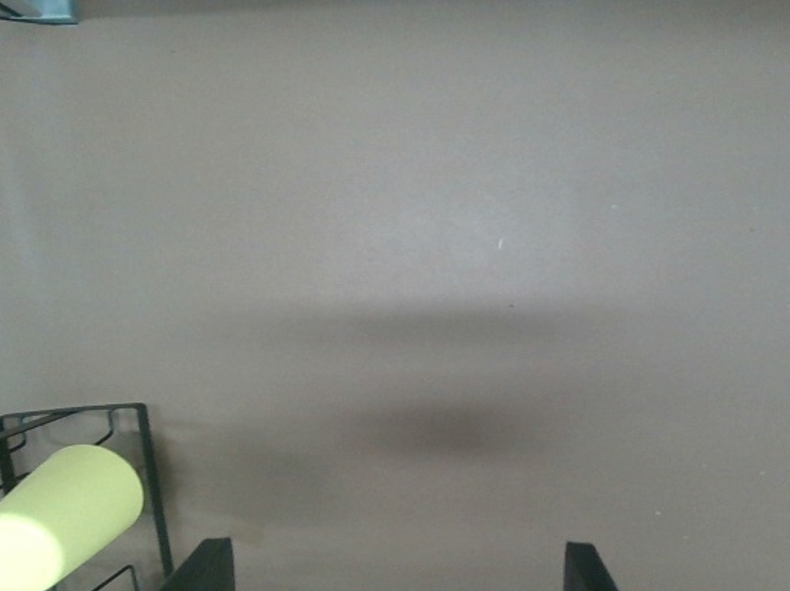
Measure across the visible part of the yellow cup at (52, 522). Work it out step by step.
Physical size ≈ 6.4 cm
Edges: (21, 483), (84, 561)
Size in pixels = √((84 − 21)² + (561 − 483)²) = 100 px
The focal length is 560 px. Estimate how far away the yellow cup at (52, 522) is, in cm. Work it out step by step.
Depth = focal length × physical size ÷ size in pixels = 560 × 6.4 ÷ 100 = 35.8 cm
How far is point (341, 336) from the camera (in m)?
0.460
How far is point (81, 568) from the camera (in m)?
0.494
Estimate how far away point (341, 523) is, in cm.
48.3
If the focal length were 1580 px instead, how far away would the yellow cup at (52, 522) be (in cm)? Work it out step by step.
Depth = focal length × physical size ÷ size in pixels = 1580 × 6.4 ÷ 100 = 101.1 cm
